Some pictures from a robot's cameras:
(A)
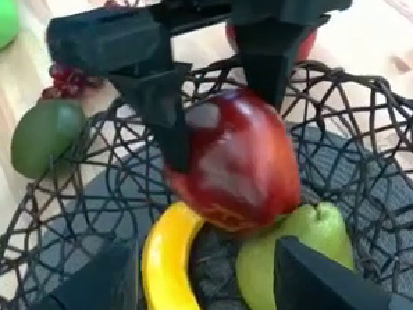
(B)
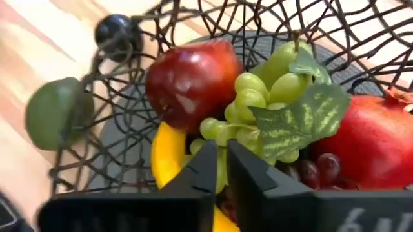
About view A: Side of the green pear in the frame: right.
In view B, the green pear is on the left.
